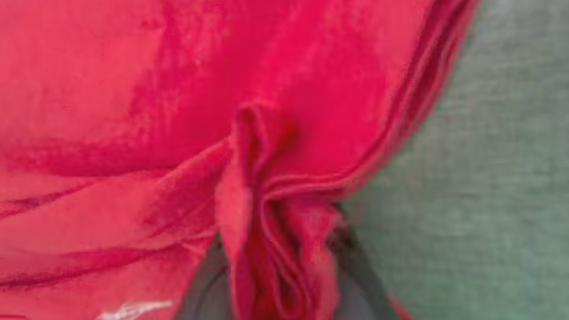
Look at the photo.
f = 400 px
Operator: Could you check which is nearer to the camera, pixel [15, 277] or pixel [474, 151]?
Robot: The nearer one is pixel [474, 151].
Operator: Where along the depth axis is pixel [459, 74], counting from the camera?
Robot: It's roughly 76 mm from the lens.
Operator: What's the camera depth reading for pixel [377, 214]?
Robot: About 87 mm.
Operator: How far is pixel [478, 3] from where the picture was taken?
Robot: Somewhere near 73 mm.
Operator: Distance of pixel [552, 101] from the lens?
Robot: Close to 72 mm.
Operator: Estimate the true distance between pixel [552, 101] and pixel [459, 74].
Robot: I'd say 17 mm.
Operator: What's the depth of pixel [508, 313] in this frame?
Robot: 80 mm.
